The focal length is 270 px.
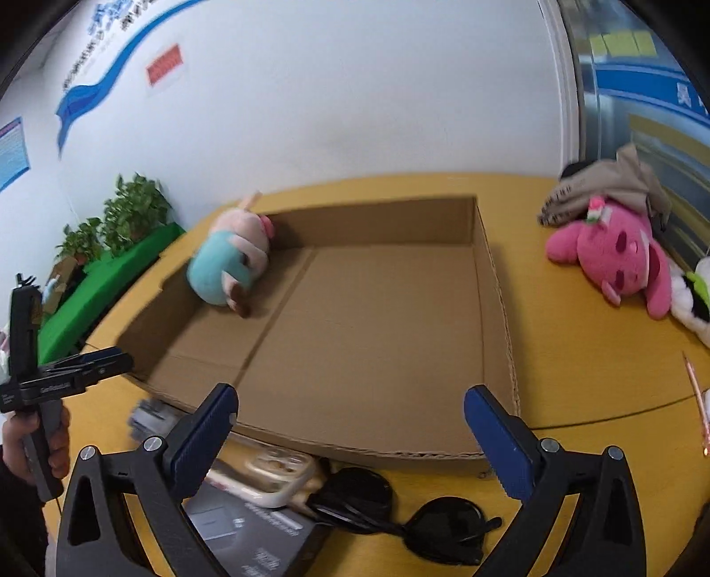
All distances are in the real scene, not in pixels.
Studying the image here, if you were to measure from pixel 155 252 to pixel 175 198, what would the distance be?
27.6 cm

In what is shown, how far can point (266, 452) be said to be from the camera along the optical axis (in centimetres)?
20.7

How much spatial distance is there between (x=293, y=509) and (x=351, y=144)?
91.5 centimetres

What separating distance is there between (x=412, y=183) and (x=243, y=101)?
670mm

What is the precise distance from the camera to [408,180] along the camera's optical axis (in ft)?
2.403

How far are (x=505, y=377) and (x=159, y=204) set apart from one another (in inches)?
55.27

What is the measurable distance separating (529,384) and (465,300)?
5.11 inches

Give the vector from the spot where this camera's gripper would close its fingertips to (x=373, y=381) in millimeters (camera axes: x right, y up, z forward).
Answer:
(21, -34, 126)

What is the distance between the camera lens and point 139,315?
0.308m

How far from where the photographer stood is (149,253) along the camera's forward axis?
996 mm

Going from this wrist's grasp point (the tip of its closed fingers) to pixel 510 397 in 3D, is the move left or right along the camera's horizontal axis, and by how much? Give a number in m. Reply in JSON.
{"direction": "right", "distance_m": 0.094}

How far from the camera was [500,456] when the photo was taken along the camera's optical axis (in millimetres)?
75

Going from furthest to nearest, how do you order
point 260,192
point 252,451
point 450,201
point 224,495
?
point 260,192
point 450,201
point 252,451
point 224,495

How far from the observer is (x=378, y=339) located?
0.293 metres

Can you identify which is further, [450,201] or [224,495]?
[450,201]

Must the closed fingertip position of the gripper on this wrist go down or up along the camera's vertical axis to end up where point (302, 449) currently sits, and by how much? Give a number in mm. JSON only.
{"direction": "down", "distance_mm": 65}

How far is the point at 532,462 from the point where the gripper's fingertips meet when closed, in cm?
8.9

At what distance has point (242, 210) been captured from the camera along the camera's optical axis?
40.6cm

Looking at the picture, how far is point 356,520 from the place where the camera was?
0.146m

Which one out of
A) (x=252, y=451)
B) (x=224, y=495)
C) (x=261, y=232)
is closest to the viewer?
(x=224, y=495)

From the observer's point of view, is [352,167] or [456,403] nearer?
[456,403]

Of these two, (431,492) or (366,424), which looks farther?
(366,424)

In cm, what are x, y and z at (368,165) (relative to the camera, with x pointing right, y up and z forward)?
(5.6, 46.8, 81.2)

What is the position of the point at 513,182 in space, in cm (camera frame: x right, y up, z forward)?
(47.2, 36.3, 62.8)

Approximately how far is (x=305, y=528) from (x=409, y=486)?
0.287ft

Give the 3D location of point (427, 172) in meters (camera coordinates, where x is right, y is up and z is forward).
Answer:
(0.246, 0.436, 0.781)

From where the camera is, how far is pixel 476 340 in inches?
10.38
